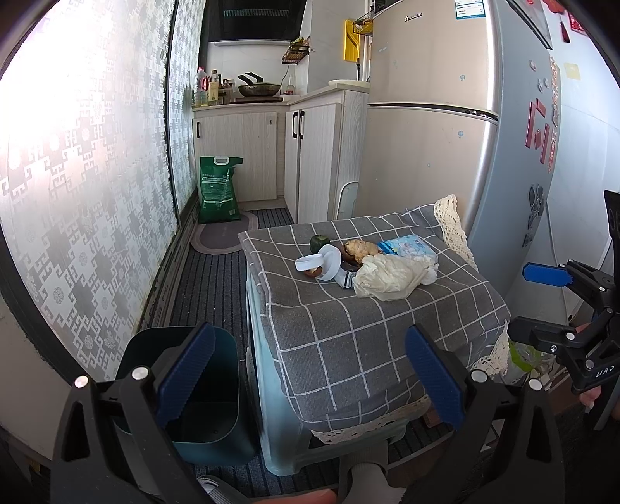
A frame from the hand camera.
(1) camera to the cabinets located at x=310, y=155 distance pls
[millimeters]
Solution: 882
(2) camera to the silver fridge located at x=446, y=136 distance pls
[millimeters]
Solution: 311
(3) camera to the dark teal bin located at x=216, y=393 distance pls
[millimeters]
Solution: 487
